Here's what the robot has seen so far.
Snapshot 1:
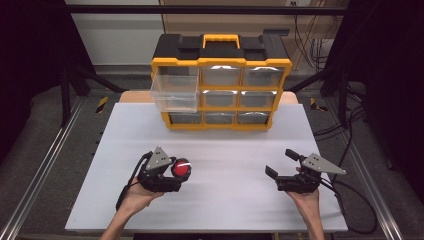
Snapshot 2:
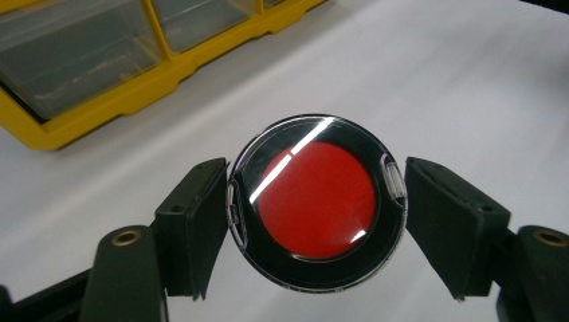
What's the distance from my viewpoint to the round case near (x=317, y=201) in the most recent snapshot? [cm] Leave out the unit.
8.3
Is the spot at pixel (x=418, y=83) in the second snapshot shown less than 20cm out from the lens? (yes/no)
no
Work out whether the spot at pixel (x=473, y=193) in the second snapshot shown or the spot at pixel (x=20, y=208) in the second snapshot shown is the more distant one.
spot at pixel (x=20, y=208) in the second snapshot shown
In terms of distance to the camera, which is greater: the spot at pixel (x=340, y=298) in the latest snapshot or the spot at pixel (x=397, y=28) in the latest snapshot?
spot at pixel (x=397, y=28) in the latest snapshot
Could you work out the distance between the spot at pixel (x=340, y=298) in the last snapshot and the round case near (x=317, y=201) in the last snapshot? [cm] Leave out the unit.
13.0
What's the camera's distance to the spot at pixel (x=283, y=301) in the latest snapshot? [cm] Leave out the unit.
18.3
